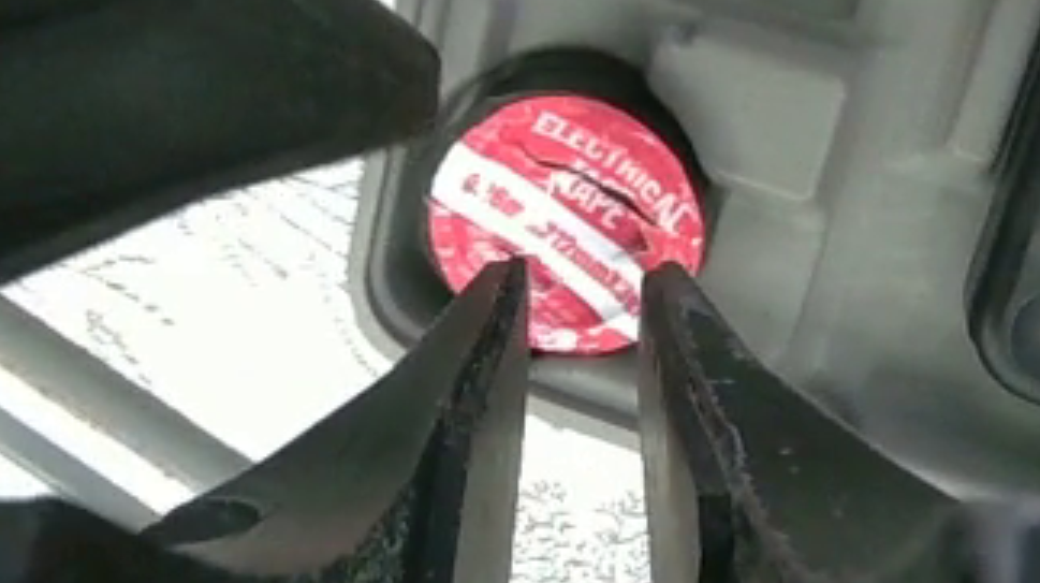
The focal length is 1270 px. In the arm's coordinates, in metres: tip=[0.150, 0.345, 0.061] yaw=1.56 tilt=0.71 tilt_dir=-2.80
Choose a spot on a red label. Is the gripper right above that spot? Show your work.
Red label: at (565, 185)
Going straight down, the gripper lands at: (649, 221)
Offset right in the image ~ -0.013 m
Offset up in the image ~ 0.005 m
Image right, in the arm's axes = (cos(yaw), sin(yaw)) = (cos(1.56), sin(1.56)) = (0.011, 1.000)
Image up, in the arm's axes = (-sin(yaw), cos(yaw)) = (-1.000, 0.011)
Move = offset right * image right + offset up * image up = -0.013 * (0.011, 1.000) + 0.005 * (-1.000, 0.011) = (-0.005, -0.013) m
Goal = tip + move = (0.150, 0.345) + (-0.005, -0.013) = (0.145, 0.332) m
Length of the move = sqrt((-0.005)**2 + (-0.013)**2) = 0.014 m
Lined up (within 0.02 m)? 0.014 < 0.02, so yes
